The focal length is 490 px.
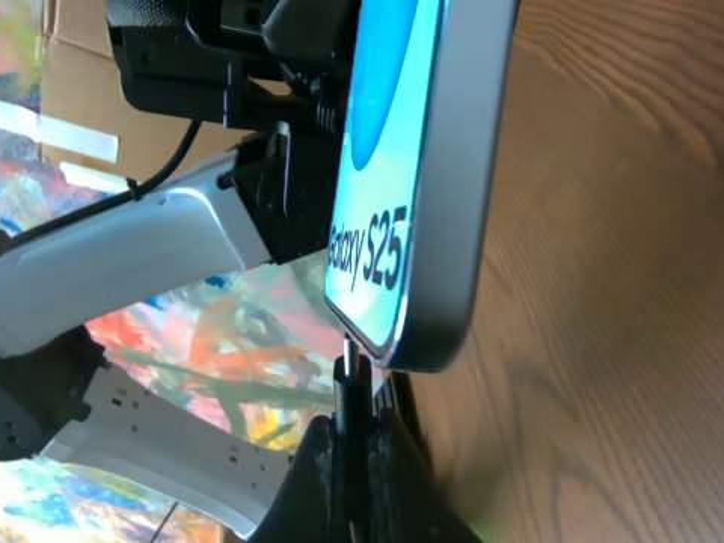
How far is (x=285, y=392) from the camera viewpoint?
1182mm

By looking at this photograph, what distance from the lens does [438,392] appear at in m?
0.552

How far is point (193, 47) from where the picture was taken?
0.669ft

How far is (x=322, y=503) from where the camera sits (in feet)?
0.218

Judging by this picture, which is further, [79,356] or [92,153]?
[92,153]

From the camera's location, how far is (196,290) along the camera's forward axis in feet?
3.294

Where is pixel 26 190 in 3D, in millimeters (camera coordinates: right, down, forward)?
(-596, -143, 833)

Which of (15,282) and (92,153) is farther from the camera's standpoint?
(92,153)

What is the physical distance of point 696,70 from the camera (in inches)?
13.67

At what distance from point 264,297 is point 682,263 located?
0.821m

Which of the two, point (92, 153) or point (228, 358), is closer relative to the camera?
point (92, 153)

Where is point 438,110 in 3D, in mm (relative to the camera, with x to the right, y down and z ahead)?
(7, -16, 49)

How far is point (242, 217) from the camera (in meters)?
0.250

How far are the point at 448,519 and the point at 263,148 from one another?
231 mm

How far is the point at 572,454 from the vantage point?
35.4 cm

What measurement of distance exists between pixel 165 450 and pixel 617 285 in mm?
350

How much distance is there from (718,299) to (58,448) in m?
0.418

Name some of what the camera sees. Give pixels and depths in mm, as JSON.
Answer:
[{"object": "charger plug", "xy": [349, 395], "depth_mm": 90}]
